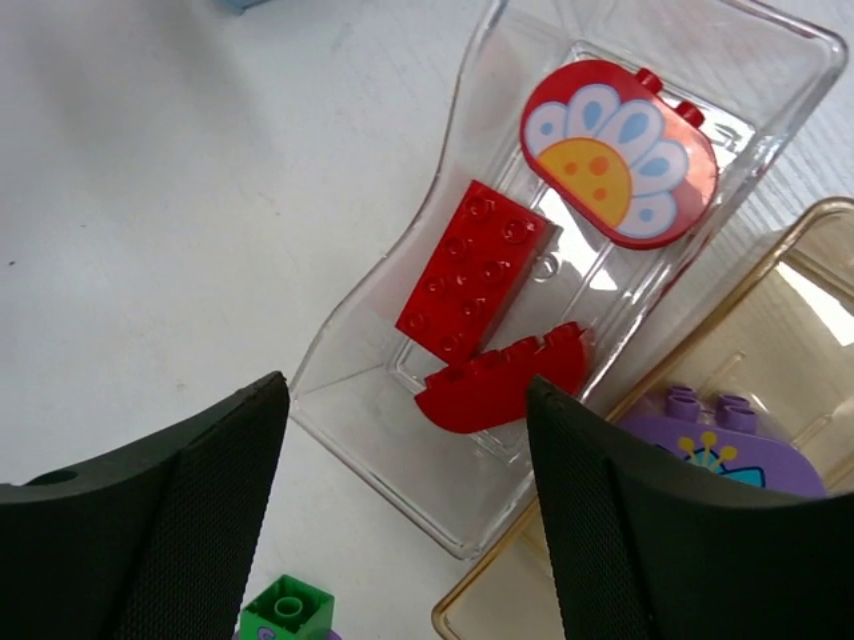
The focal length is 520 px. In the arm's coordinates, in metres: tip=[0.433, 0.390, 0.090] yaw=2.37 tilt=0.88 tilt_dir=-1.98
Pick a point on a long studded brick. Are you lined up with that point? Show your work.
Long studded brick: at (474, 274)
Where the gripper would land if lowered straight down: (456, 365)
Error right in the image ≈ 0.006 m
Error up in the image ≈ 0.032 m
Image right, in the arm's axes = (cos(yaw), sin(yaw)) = (cos(2.37), sin(2.37)) = (-0.717, 0.697)
Image up, in the arm's axes = (-sin(yaw), cos(yaw)) = (-0.697, -0.717)
Move = error right × image right + error up × image up = 0.006 × (-0.717, 0.697) + 0.032 × (-0.697, -0.717) = (-0.027, -0.019) m
Goal = tip + move = (0.433, 0.390) + (-0.027, -0.019) = (0.406, 0.371) m
Length of the move = √((-0.027)² + (-0.019)²) = 0.033 m
Lined up (within 0.02 m)? 0.033 ≥ 0.02, so no
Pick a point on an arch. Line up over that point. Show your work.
Arch: at (505, 387)
Where the gripper would land if lowered straight down: (456, 365)
Error right in the image ≈ 0.020 m
Error up in the image ≈ -0.005 m
Image right, in the arm's axes = (cos(yaw), sin(yaw)) = (cos(2.37), sin(2.37)) = (-0.717, 0.697)
Image up, in the arm's axes = (-sin(yaw), cos(yaw)) = (-0.697, -0.717)
Move = error right × image right + error up × image up = 0.020 × (-0.717, 0.697) + (-0.005) × (-0.697, -0.717) = (-0.011, 0.018) m
Goal = tip + move = (0.433, 0.390) + (-0.011, 0.018) = (0.422, 0.408) m
Length of the move = √((-0.011)² + 0.018²) = 0.021 m
Already lined up (within 0.02 m)? 0.021 ≥ 0.02, so no
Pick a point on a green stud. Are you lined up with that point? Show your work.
Green stud: at (287, 616)
Where the gripper would land if lowered straight down: (456, 365)
Error right in the image ≈ -0.087 m
Error up in the image ≈ -0.128 m
Image right, in the arm's axes = (cos(yaw), sin(yaw)) = (cos(2.37), sin(2.37)) = (-0.717, 0.697)
Image up, in the arm's axes = (-sin(yaw), cos(yaw)) = (-0.697, -0.717)
Move = error right × image right + error up × image up = -0.087 × (-0.717, 0.697) + (-0.128) × (-0.697, -0.717) = (0.152, 0.031) m
Goal = tip + move = (0.433, 0.390) + (0.152, 0.031) = (0.585, 0.421) m
Length of the move = √(0.152² + 0.031²) = 0.155 m
Lined up (within 0.02 m)? 0.155 ≥ 0.02, so no
